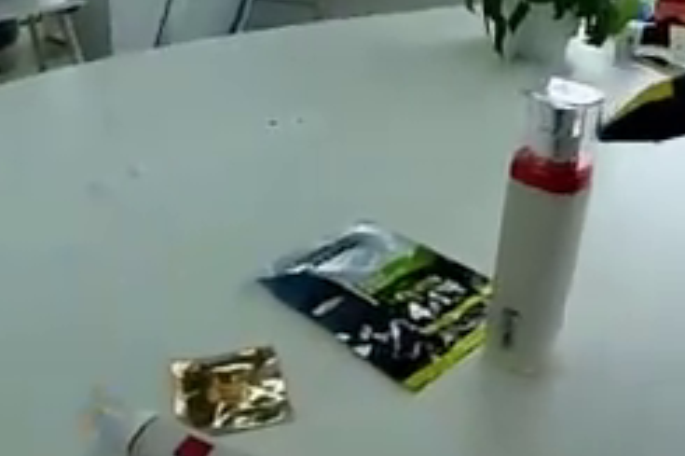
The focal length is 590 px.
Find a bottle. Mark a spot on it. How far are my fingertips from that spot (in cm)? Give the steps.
Where the fingertips would meet: pixel (386, 426), depth: about 12.4 cm
Bottle: pixel (549, 166), depth: about 28.4 cm
Ahead = object depth - fingertip depth = 28.4 - 12.4 = 16.0 cm
Right of the fingertips: about 7.7 cm
Down from the fingertips: about -6.6 cm
Distance = sqrt(ahead^2 + right^2 + down^2) = sqrt(16.0^2 + 7.7^2 + (-6.6)^2) = 18.9 cm
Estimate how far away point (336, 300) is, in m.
0.388
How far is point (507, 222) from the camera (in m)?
0.307
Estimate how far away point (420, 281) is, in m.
0.411
